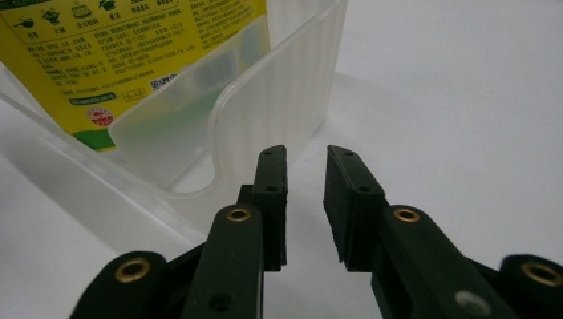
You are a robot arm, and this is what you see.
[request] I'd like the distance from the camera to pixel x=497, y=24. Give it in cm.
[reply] 28.3 centimeters
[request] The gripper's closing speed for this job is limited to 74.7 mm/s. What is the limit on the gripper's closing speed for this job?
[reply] The gripper's closing speed is limited to 74.7 mm/s.
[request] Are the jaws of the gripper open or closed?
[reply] The jaws of the gripper are open, with a gap between them.
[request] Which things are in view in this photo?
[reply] The photo shows a black two-fingered gripper, a translucent plastic container and a yellow printed package on a pale surface.
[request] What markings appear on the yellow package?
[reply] The yellow package bears lines of printed text and a row of small dark icons.
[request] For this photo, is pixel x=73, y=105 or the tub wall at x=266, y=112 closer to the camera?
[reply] The tub wall at x=266, y=112
